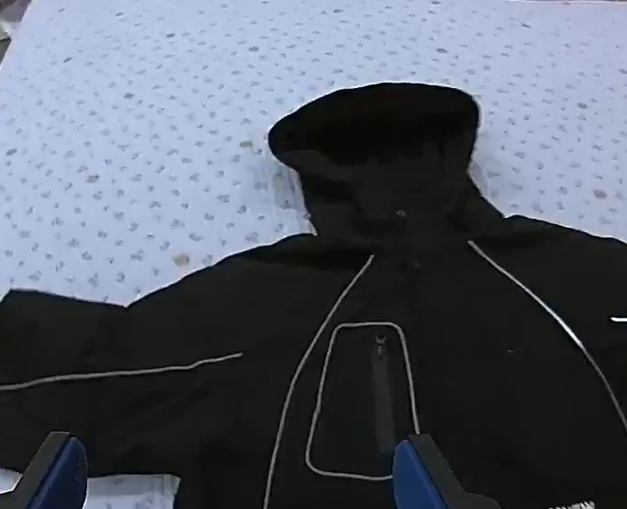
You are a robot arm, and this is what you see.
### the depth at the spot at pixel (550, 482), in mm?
435

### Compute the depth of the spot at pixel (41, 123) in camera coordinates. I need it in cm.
90

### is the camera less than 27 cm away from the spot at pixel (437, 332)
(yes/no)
No.

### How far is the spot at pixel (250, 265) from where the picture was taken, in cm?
63

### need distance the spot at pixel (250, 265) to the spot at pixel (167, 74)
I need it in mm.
519

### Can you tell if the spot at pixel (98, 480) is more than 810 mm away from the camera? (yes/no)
No.

